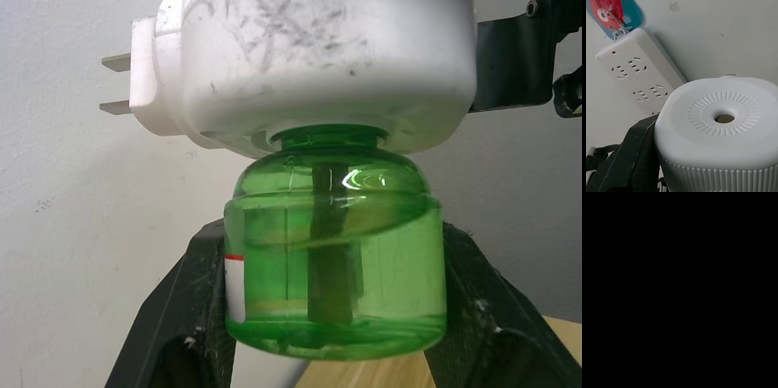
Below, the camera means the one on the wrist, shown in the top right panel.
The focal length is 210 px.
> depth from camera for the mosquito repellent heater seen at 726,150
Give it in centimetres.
6.8
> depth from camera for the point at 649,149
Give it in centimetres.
7.8
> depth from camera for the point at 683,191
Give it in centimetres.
7.8
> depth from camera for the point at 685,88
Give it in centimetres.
10.5
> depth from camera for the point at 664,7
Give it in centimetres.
22.5
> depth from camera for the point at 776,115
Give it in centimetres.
7.7
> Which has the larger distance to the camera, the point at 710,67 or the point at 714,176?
point at 710,67
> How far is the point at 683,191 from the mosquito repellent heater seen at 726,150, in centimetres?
2.5
